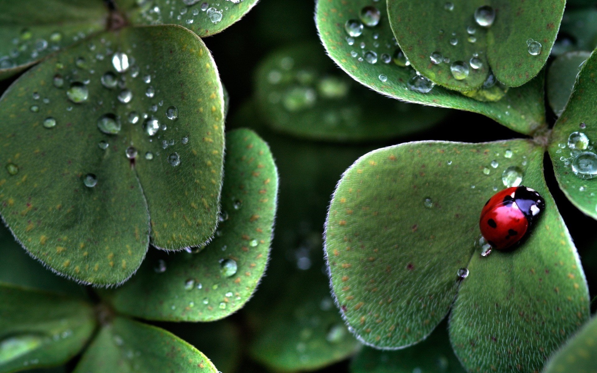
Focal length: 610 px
dist the ladybug shell at x=510, y=216 to the green leaf at x=330, y=101? I need it in meters. Leave out the unit.
0.033
Which sits closer to the camera, the ladybug shell or the green leaf at x=330, y=101, in this frame?
ladybug shell
